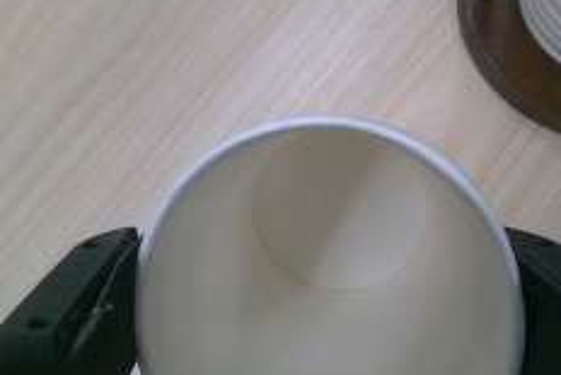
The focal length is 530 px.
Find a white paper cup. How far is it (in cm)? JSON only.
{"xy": [330, 313], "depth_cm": 13.1}
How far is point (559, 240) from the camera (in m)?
0.178
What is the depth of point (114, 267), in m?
0.084
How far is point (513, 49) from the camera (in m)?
0.175
